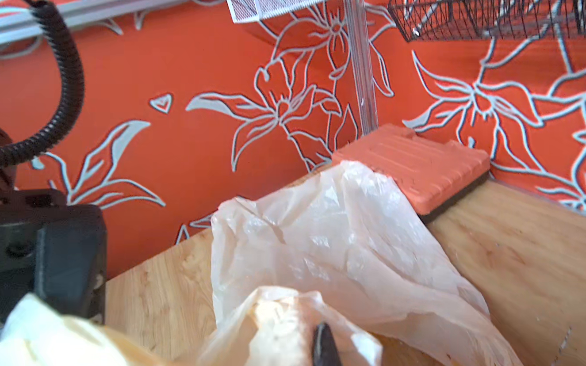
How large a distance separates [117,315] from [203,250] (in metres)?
0.165

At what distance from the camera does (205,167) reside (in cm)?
68.9

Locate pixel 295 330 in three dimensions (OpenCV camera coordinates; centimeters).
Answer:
(0.1, 3.8, 8.3)

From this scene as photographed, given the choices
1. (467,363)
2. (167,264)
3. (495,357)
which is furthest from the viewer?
(167,264)

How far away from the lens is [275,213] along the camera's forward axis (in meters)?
0.568

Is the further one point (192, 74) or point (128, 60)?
point (192, 74)

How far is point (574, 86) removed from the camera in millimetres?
398

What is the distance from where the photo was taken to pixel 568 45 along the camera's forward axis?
387 mm

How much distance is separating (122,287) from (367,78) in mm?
705

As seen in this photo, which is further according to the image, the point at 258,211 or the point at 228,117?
the point at 228,117

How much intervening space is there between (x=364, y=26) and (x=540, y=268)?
596mm

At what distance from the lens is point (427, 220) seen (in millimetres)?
496

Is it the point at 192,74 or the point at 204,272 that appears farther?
the point at 192,74

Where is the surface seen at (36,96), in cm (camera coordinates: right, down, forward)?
(-42.4, -13.5, 52.0)

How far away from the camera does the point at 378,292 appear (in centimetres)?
38.4

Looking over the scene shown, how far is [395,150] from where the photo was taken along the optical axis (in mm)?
612

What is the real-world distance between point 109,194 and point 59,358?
0.632 m

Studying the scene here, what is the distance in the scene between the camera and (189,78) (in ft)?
2.012

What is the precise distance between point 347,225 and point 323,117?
38.0cm

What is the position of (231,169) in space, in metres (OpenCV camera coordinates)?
(-0.143, -0.032, 0.716)

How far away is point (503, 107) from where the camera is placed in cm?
49.9

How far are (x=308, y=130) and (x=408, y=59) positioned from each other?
0.286 metres

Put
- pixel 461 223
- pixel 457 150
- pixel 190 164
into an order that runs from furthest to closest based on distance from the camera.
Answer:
pixel 190 164, pixel 457 150, pixel 461 223
